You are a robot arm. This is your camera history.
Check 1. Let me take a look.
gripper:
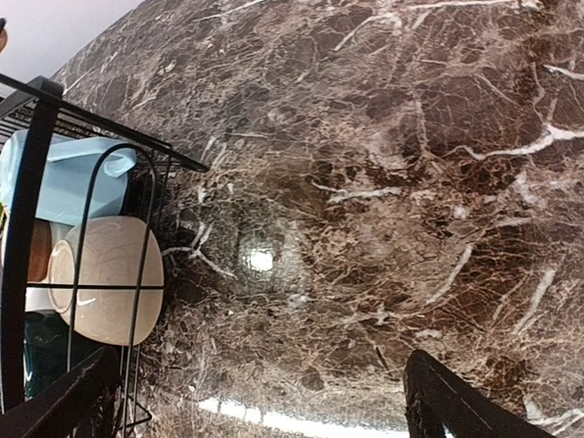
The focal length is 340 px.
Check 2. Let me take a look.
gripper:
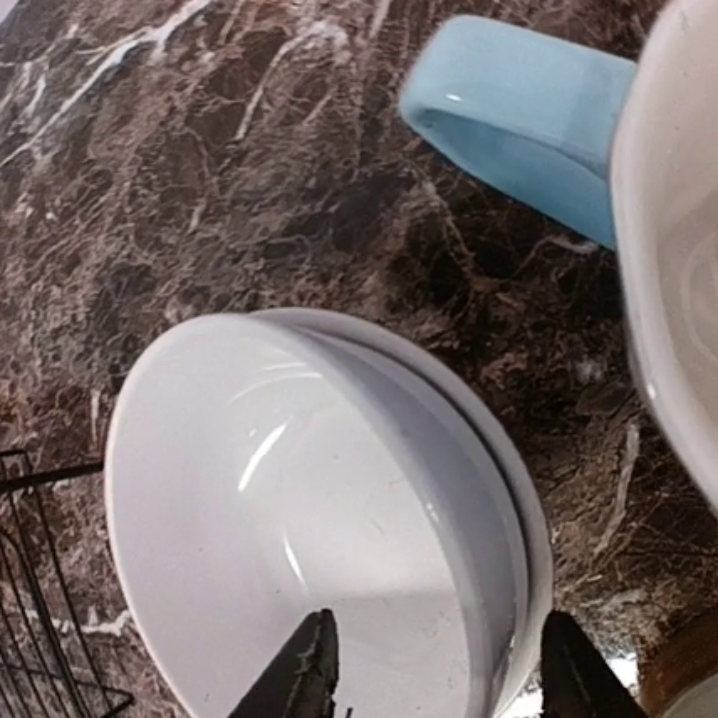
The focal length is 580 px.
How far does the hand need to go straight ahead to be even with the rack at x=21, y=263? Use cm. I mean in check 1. 5.0
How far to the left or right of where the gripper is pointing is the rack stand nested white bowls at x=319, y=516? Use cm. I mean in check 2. left by 3.0
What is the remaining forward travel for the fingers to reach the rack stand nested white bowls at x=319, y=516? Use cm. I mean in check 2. 4.5
